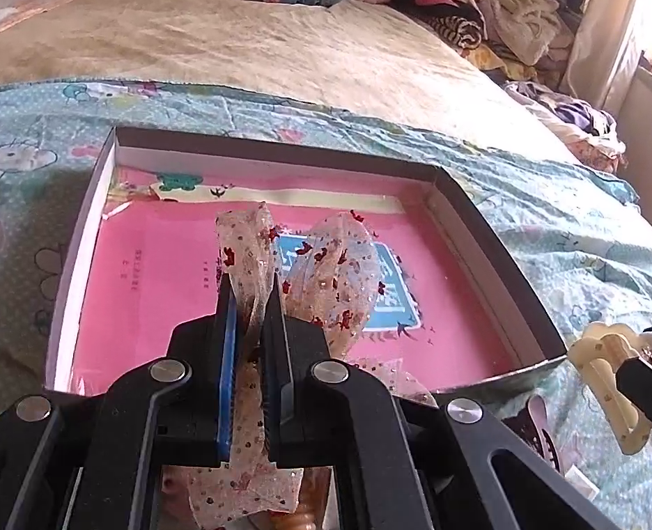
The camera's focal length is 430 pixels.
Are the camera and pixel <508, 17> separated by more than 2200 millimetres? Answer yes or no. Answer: No
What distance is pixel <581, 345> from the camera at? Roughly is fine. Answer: ~189 millimetres
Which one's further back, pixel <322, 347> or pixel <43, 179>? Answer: Pixel <43, 179>
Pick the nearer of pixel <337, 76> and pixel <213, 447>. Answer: Pixel <213, 447>
